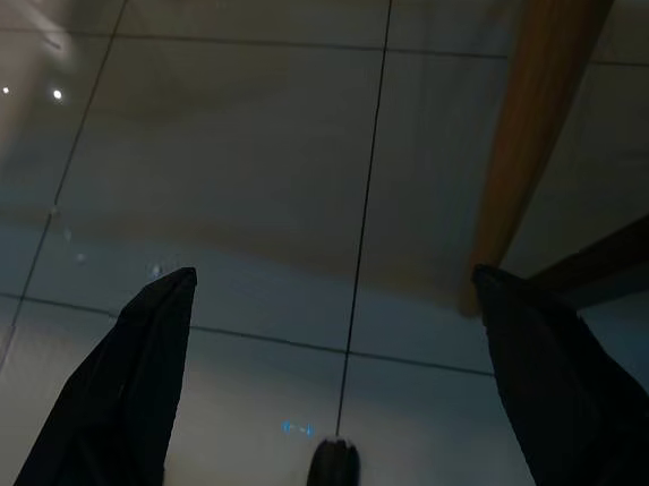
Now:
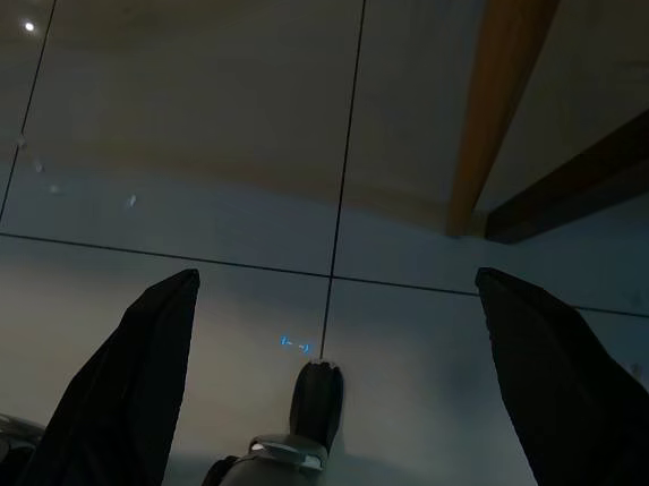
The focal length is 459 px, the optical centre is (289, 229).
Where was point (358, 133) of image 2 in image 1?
[374, 213]
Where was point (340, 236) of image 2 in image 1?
[356, 312]
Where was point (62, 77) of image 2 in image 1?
[97, 152]
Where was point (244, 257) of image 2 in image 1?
[262, 330]
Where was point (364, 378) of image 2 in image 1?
[379, 459]
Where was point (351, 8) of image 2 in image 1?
[368, 98]
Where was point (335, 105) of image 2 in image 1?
[353, 186]
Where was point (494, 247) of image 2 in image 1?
hidden
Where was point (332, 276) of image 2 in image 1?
[348, 352]
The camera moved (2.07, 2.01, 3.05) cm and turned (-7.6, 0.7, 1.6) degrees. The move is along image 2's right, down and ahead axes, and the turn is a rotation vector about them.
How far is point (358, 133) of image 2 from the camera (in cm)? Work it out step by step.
Same point in image 1: (374, 213)
Lens distortion: small
Corrected for the turn = (374, 213) rotated by (7.6, -0.7, -1.6) degrees = (368, 149)
Parallax in y = 149 - 133 = 16 px
Pixels from centre = 149 - 229 = -80 px
Depth = (focal length * move down - pixels from centre * move ahead) / parallax = (459 * 2.01 - (-80) * 3.05) / 16 = (922.59 - (-244)) / 16 = 1166.59 / 16 = 72.9 cm
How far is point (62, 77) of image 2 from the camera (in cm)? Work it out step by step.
Same point in image 1: (97, 152)
Lens distortion: small
Corrected for the turn = (97, 152) rotated by (7.6, -0.7, -1.6) degrees = (81, 93)
Parallax in x = 81 - 62 = 19 px
Pixels from centre = 81 - 289 = -208 px
Depth = (focal length * move right - pixels from centre * move ahead) / parallax = (459 * 2.07 - (-208) * 3.05) / 19 = (950.13 - (-634.4)) / 19 = 1584.53 / 19 = 83.4 cm
